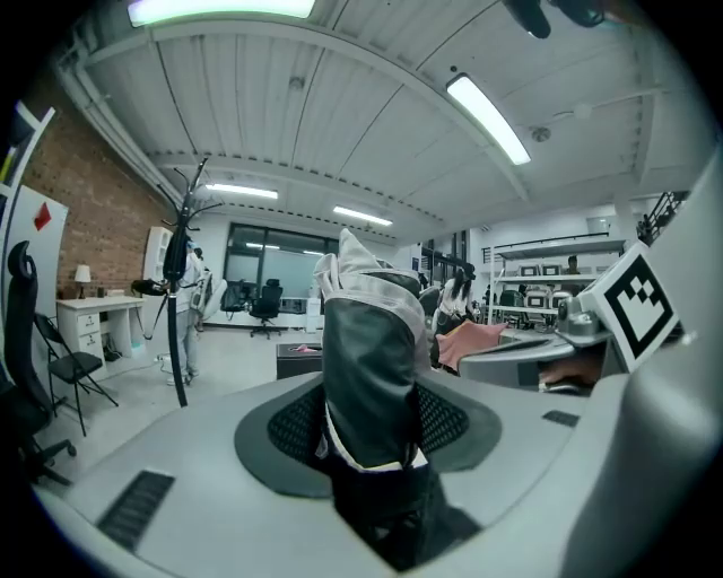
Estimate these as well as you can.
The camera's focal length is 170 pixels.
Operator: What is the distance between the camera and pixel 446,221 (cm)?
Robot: About 358.2 centimeters
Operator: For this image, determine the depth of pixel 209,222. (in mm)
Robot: About 3064 millimeters
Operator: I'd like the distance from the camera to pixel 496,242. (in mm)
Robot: About 4415 millimeters
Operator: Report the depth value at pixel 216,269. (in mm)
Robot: About 3183 millimeters
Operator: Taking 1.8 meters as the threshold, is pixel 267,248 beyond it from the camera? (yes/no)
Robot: Yes
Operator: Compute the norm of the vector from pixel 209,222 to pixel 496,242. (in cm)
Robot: About 782.4 centimeters
